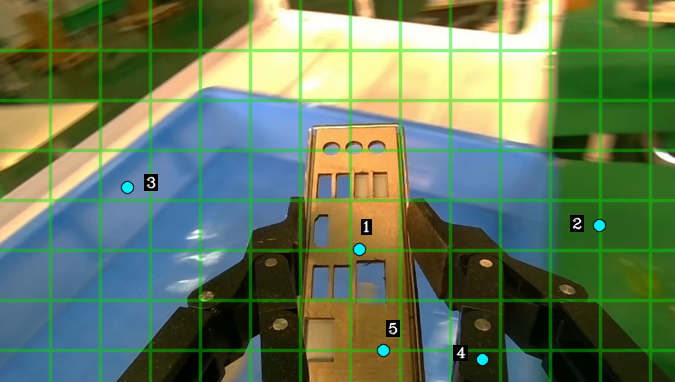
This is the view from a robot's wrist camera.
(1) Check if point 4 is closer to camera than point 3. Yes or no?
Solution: yes
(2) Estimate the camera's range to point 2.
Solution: ~0.662 meters
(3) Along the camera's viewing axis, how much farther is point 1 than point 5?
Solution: ~0.024 meters
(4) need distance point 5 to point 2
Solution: ~0.674 meters
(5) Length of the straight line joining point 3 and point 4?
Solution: ~0.368 meters
